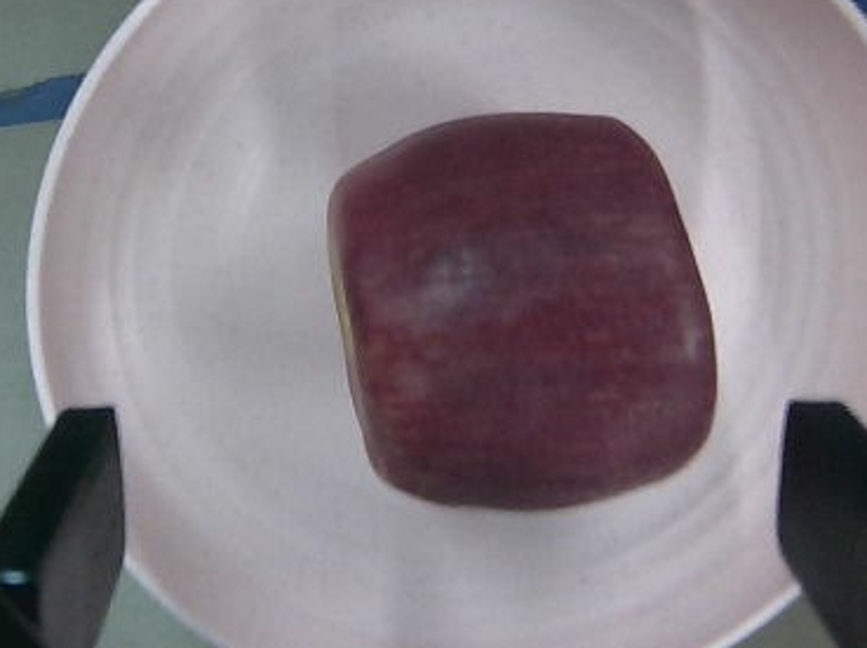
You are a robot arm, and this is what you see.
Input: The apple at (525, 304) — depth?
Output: About 17.2 cm from the camera.
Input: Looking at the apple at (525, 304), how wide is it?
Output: Best guess: 5.9 cm.
